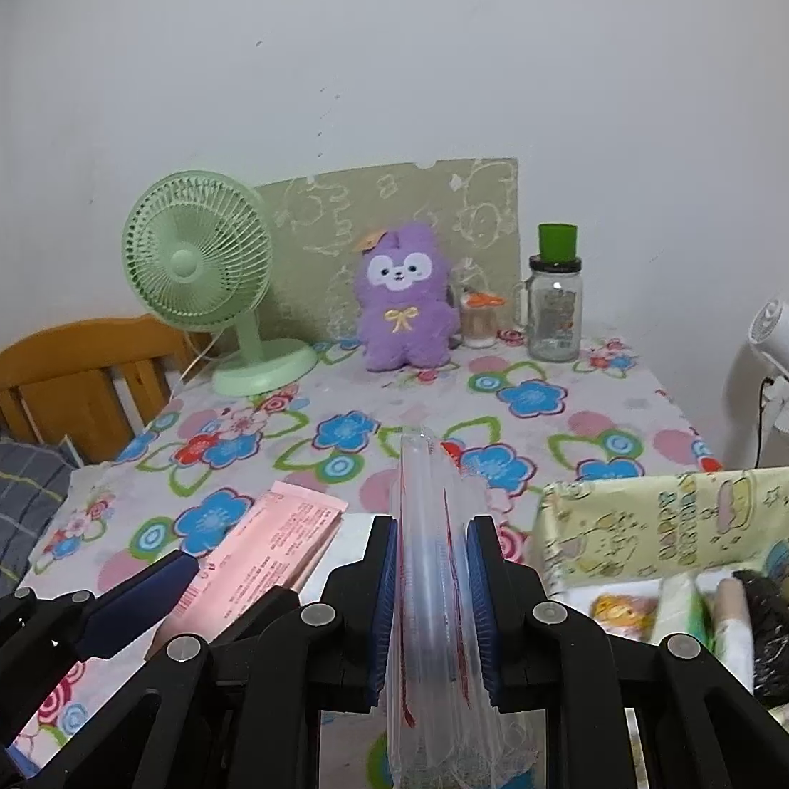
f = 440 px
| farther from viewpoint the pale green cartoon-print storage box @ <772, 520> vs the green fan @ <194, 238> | green fan |
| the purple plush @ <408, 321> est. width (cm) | 12 |
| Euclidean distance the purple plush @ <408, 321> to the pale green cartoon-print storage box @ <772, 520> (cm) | 48 |
